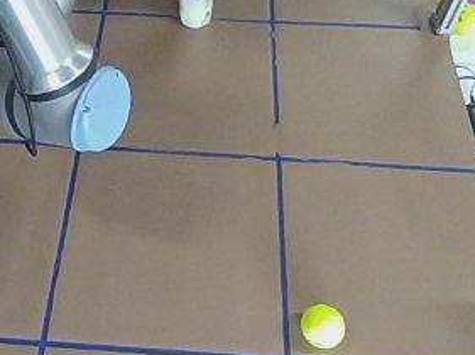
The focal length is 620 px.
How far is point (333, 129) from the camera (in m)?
1.286
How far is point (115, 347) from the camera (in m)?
1.021
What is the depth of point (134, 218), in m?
1.156
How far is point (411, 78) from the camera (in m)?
1.362
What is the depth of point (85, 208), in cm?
117.2
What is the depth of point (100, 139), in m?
0.844
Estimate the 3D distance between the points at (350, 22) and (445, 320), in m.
0.728
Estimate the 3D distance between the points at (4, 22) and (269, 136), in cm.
67.3
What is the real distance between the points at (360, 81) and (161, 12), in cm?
48.6
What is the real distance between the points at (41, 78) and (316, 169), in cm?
63.7
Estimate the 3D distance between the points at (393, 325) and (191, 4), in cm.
78.7
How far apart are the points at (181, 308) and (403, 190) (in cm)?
49.2
